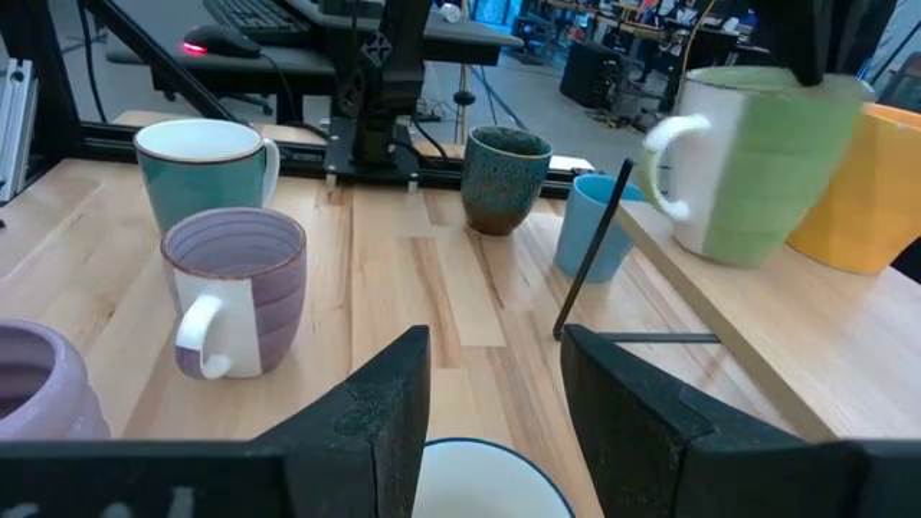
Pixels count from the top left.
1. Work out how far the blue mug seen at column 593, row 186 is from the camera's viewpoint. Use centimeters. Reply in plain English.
52.9 cm from the camera.
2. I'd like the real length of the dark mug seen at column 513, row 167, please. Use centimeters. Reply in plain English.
It's 13.0 cm long.
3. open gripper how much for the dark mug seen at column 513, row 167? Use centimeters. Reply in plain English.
9.1 cm or so.
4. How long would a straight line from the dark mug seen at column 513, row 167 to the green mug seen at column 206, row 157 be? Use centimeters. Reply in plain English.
Close to 29.6 cm.
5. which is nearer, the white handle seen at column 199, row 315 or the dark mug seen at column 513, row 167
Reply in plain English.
The white handle.
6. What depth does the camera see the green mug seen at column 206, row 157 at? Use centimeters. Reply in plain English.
36.0 cm, roughly.
